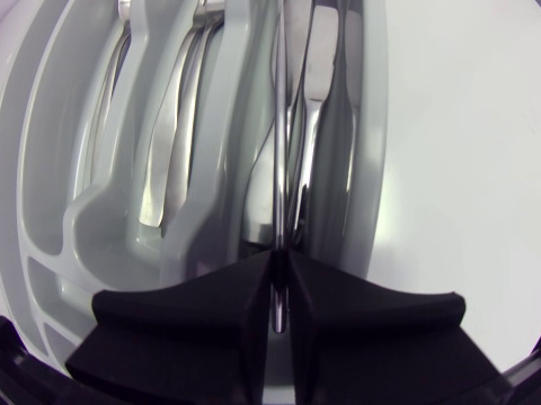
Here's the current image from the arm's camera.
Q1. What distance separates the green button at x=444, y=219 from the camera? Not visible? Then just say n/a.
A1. n/a

Q2. What's the camera's distance to the slim silver knife at x=281, y=146? Not visible? Then just say n/a.
A2. ~4.6 inches

Q3. How far does the spot at x=399, y=145 lie from the point of view of this shot?
A3. ~4.7 inches

